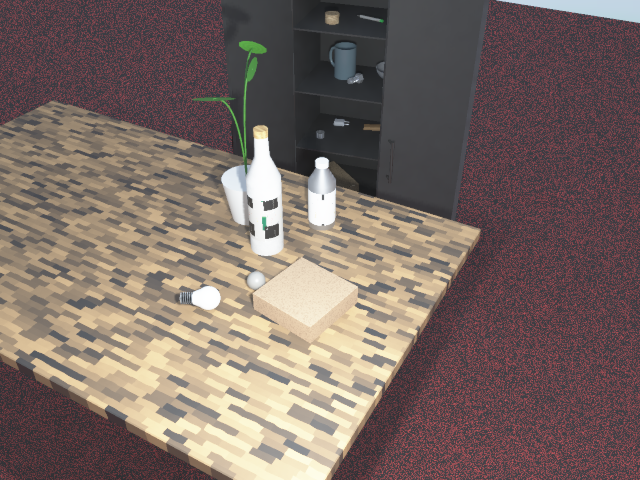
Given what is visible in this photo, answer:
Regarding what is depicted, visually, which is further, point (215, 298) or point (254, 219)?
point (254, 219)

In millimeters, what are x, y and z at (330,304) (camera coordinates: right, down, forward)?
(21, 127, 1281)

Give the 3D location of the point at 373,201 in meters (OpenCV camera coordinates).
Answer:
(0.136, -0.098, 1.654)

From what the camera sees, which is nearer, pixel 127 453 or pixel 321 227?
pixel 321 227

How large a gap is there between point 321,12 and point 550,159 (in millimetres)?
1552

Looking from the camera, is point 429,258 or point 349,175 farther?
point 349,175

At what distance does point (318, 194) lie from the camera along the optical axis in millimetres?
1492

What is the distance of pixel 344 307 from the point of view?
1313mm

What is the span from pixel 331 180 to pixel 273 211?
0.548 ft

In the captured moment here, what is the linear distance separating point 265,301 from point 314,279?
11.7cm

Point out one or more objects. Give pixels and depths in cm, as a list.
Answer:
- bulb (202, 298): 130.3 cm

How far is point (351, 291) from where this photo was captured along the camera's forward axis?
131.2 centimetres

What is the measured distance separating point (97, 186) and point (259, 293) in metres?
0.661

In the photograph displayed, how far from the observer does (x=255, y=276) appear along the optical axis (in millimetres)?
1359

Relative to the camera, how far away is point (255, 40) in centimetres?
204.1

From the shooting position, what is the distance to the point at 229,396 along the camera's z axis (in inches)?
45.49

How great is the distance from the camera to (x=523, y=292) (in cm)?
245.5

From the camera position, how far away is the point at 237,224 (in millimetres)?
1573
